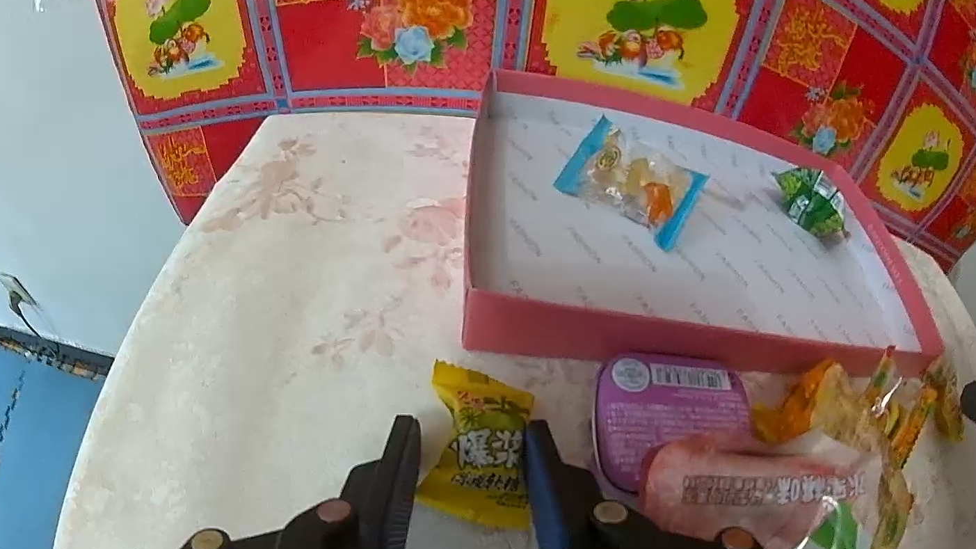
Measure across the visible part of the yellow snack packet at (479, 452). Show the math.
Physical span ~ 4.4 cm
Opposite edges: (470, 523), (490, 375)
Span in pixels = sqrt((490 - 470)**2 + (523 - 375)**2) = 149 px
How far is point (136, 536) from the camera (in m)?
0.095
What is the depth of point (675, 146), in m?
0.240
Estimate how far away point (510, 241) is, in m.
0.177
